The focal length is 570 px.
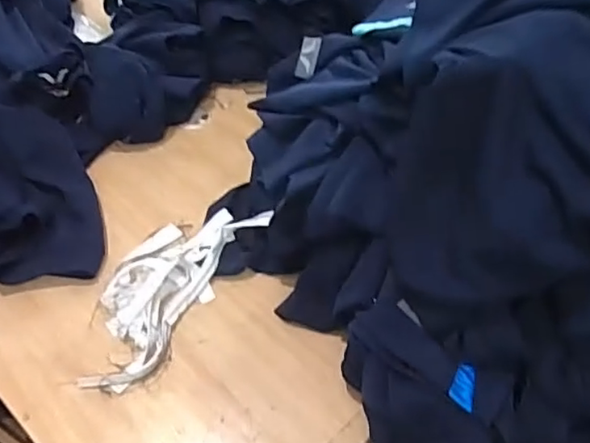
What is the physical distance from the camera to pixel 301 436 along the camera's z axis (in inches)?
25.27

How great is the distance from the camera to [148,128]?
3.262ft

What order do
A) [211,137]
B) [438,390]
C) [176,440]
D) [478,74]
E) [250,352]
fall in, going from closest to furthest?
[478,74] < [438,390] < [176,440] < [250,352] < [211,137]

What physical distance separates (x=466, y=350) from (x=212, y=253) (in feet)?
1.255

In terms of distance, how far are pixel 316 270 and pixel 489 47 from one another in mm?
331

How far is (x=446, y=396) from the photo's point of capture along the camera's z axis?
572mm

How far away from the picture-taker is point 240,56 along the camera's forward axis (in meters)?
1.101

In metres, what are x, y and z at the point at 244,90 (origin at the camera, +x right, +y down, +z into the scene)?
(-0.099, -0.254, 1.121)

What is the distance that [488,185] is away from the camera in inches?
21.20

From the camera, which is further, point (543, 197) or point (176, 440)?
point (176, 440)

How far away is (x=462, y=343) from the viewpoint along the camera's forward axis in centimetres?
59.1

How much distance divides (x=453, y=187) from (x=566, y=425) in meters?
0.263

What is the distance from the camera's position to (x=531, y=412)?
570 mm

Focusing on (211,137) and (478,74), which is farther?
(211,137)

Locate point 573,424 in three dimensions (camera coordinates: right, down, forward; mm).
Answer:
(277, 201, 561)

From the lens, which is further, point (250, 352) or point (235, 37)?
point (235, 37)

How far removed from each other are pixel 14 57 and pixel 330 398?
0.831 meters

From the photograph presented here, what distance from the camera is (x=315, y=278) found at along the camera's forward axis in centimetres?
71.6

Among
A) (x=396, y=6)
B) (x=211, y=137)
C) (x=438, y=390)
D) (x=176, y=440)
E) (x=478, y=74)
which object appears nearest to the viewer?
(x=478, y=74)

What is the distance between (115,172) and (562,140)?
70.4 centimetres

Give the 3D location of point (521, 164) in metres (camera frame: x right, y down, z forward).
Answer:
(0.209, -0.053, 0.522)

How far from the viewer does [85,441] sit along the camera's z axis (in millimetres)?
646

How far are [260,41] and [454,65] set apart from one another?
660mm
